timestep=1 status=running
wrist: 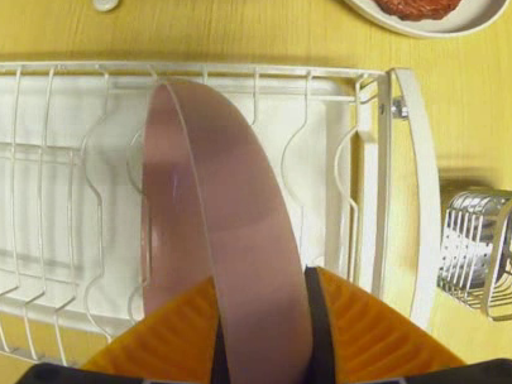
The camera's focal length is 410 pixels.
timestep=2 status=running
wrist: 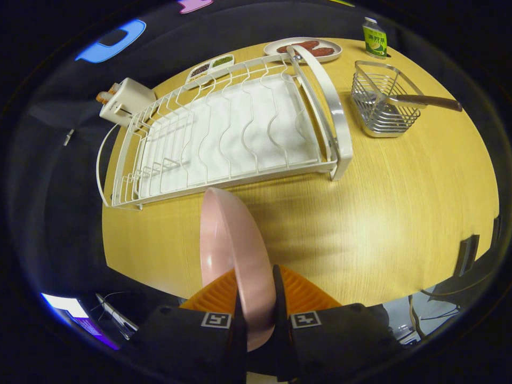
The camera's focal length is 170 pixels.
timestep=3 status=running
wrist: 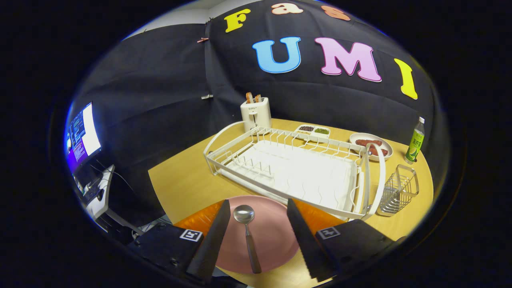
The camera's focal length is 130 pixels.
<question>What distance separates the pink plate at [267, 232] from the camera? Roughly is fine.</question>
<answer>8 inches</answer>
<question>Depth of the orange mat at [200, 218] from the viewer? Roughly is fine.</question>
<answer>4 inches</answer>
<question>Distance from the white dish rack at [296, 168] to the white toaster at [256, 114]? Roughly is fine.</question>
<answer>12 inches</answer>
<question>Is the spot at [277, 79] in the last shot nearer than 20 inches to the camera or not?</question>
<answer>nope</answer>
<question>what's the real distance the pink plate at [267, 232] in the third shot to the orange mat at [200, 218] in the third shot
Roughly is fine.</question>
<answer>6 inches</answer>
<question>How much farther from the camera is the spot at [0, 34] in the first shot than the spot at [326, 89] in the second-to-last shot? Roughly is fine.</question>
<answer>8 inches</answer>
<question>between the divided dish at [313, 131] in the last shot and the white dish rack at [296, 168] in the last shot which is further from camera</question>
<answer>the divided dish</answer>
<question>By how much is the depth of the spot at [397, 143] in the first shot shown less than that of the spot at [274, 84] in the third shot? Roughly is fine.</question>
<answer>16 inches</answer>
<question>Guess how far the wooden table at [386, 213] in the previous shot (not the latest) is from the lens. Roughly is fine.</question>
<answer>7 inches</answer>
